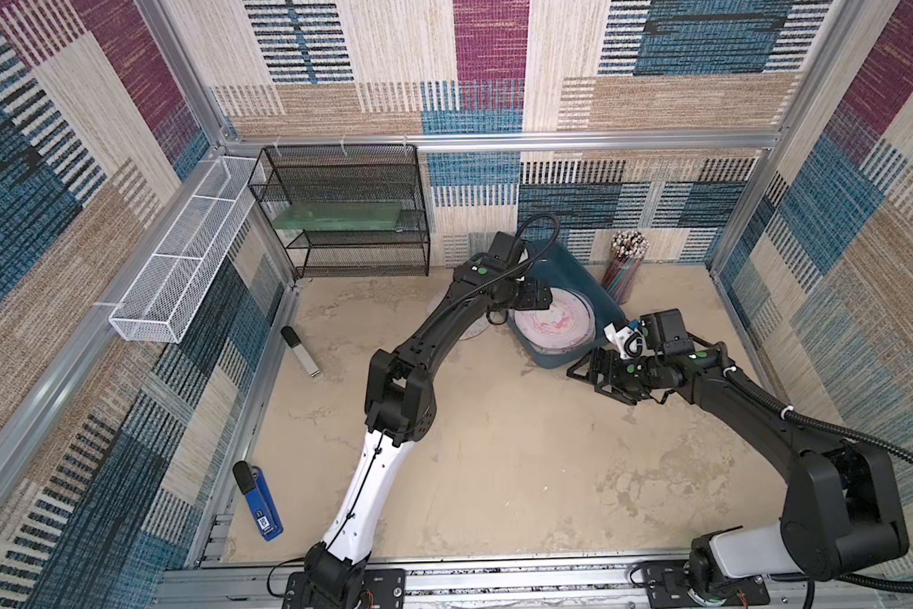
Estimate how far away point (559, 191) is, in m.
1.097
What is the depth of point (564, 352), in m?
1.034
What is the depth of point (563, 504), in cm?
84.6
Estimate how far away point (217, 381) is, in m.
0.933
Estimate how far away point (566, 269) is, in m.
1.190
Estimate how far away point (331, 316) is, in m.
1.143
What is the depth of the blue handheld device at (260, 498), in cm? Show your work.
True size: about 16.1 cm
Edge pixels: (240, 459), (279, 537)
Size in the image = sqrt((279 - 240)^2 + (537 - 459)^2) = 87 px
Focal length: about 440 px
Distance = focal length * true size / size in the image = 440 * 16.1 / 87 = 81.4 cm
